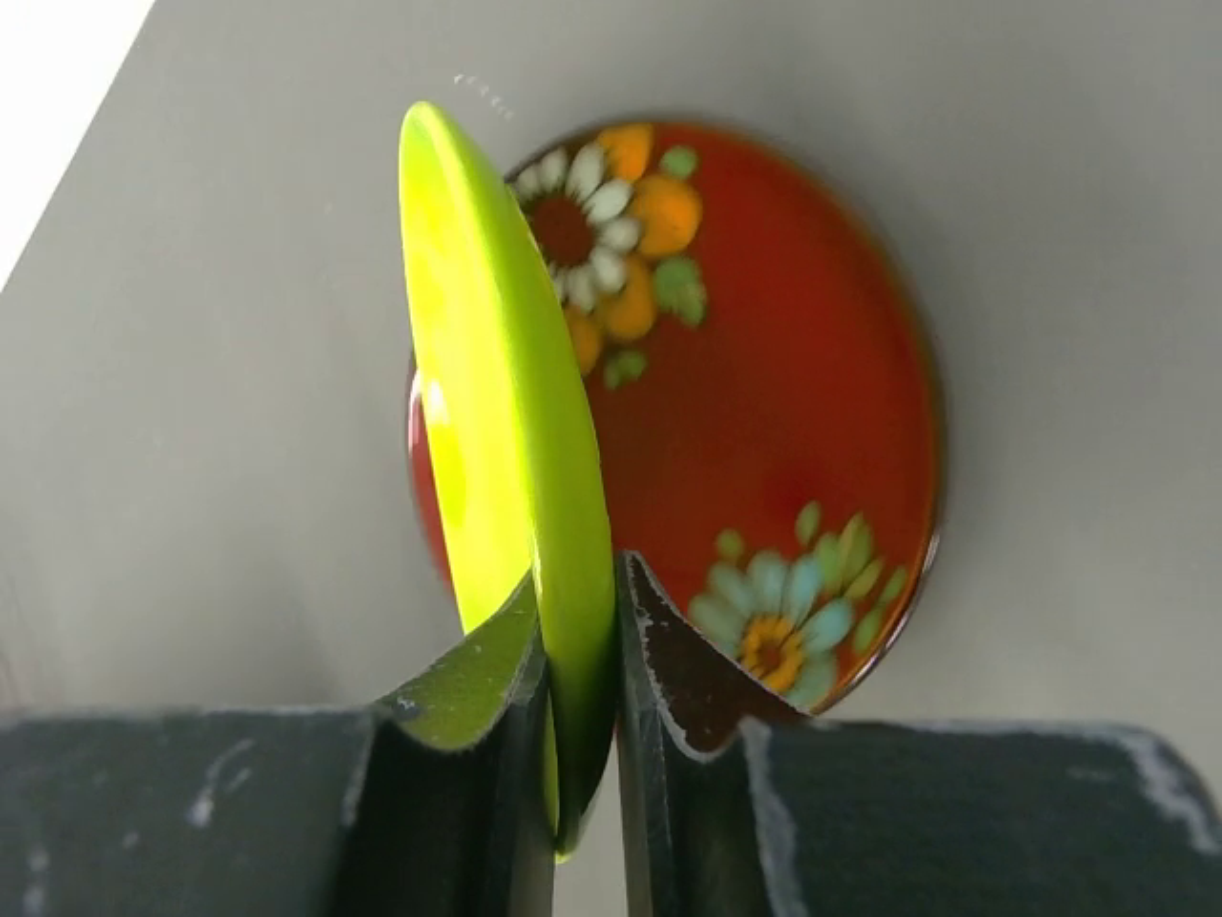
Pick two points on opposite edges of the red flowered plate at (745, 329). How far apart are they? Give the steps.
Physical size: about 13.7 cm
Opposite edges: (677, 123), (843, 694)
Apparent size = sqrt((843 - 677)^2 + (694 - 123)^2) = 595 px
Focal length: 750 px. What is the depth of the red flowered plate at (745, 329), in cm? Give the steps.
Distance = focal length * physical size / apparent size = 750 * 13.7 / 595 = 17.3 cm
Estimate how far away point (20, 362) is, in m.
0.471
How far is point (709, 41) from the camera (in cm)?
18.5
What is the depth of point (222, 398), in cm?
33.6
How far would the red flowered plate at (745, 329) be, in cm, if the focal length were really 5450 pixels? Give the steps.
Distance = focal length * physical size / apparent size = 5450 * 13.7 / 595 = 125.5 cm
